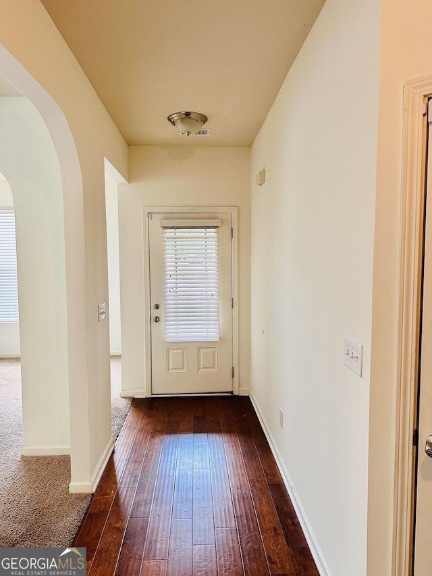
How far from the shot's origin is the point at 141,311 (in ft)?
12.3

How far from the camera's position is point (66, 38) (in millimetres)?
1812

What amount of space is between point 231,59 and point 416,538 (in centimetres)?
250

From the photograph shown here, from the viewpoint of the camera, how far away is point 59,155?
2029mm

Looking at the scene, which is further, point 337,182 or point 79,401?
point 79,401

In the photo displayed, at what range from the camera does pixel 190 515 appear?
79.7 inches

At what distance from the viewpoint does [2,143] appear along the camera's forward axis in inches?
97.2

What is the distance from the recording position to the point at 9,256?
17.2ft

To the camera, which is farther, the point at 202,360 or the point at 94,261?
the point at 202,360

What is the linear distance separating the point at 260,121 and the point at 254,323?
1.94 m

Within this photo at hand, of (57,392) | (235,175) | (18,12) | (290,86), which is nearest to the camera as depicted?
(18,12)

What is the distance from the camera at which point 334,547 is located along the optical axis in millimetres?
1508

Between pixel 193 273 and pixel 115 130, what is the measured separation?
157cm

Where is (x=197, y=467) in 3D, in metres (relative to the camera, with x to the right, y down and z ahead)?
(-0.14, 1.34, 2.50)

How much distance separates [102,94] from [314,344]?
227 cm

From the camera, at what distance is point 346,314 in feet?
4.54

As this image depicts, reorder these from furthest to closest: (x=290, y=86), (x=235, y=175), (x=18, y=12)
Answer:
(x=235, y=175), (x=290, y=86), (x=18, y=12)

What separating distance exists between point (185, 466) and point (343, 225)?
2.10m

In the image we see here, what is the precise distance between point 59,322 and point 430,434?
2.44 meters

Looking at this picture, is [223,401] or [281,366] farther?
[223,401]

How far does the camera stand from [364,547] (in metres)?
1.24

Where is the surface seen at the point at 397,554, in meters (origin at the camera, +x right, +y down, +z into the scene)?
(0.66, 0.97, 1.22)

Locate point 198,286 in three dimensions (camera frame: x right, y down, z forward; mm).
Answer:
(-199, -15, 3725)
